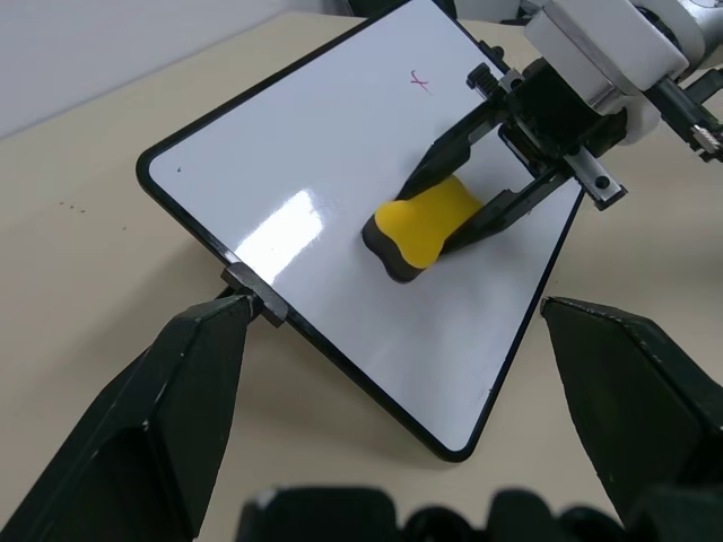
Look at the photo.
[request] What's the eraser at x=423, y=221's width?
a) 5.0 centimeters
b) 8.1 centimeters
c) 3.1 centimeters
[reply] c
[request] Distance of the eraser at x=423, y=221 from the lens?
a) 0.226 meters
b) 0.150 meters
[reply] a
